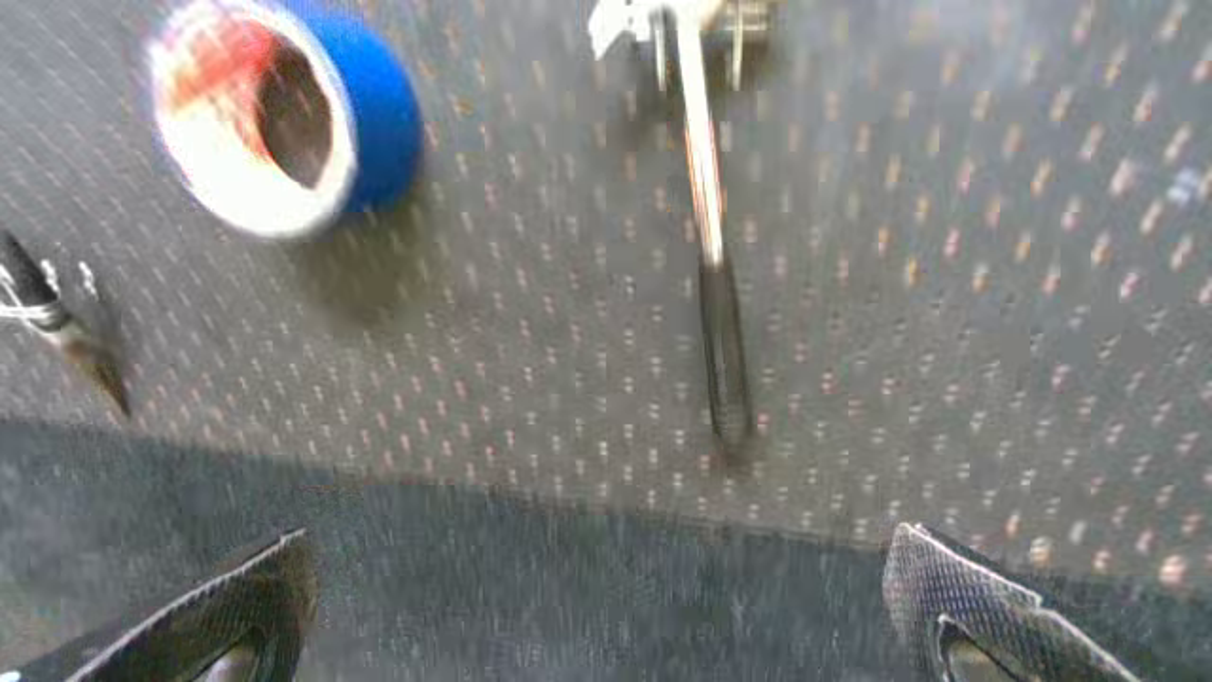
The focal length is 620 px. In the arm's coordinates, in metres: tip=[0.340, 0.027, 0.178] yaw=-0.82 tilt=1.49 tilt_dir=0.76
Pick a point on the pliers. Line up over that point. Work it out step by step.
Pliers: at (55, 313)
Spot straight below the gripper: below the picture
Gap right in the picture ≈ -0.329 m
Gap up in the picture ≈ 0.238 m
Picture right, in the arm's axes = (cos(yaw), sin(yaw)) = (cos(-0.82), sin(-0.82)) = (0.682, -0.731)
Picture up, in the arm's axes = (-sin(yaw), cos(yaw)) = (0.731, 0.682)
Move = gap right × picture right + gap up × picture up = -0.329 × (0.682, -0.731) + 0.238 × (0.731, 0.682) = (-0.050, 0.403) m
New position = tip + move = (0.340, 0.027) + (-0.050, 0.403) = (0.290, 0.430) m
Distance to move = √((-0.050)² + 0.403²) = 0.406 m
Lined up to begin with (within 0.02 m)? 0.406 ≥ 0.02, so no
